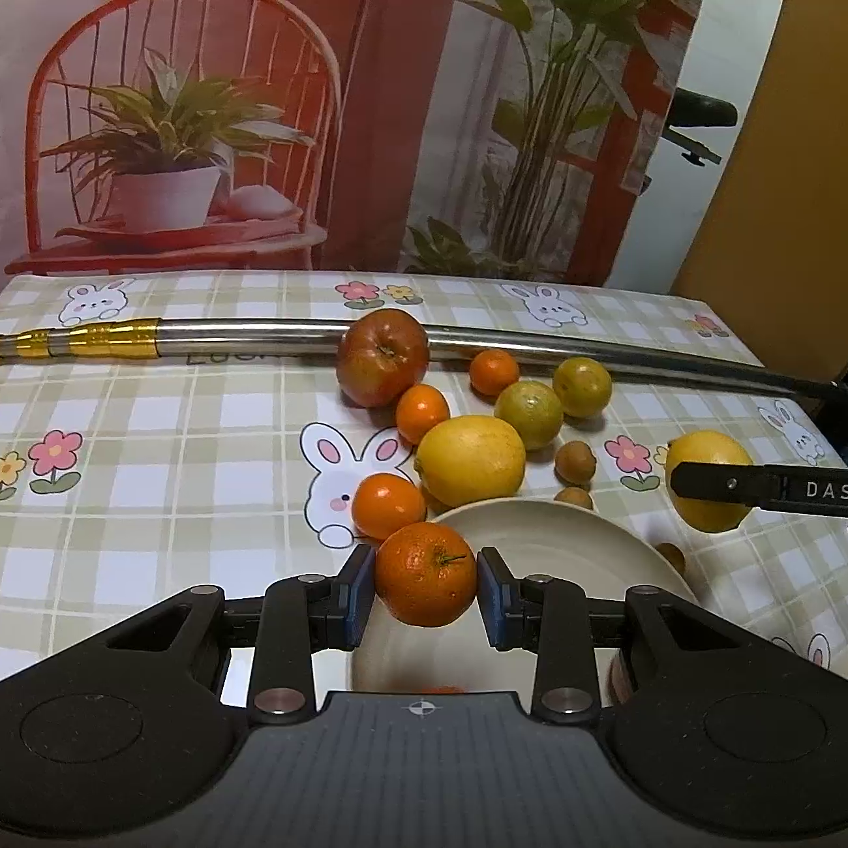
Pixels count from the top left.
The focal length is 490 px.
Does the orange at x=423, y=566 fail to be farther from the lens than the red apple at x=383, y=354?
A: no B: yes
B
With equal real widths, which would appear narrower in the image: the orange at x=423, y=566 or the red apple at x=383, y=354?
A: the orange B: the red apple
B
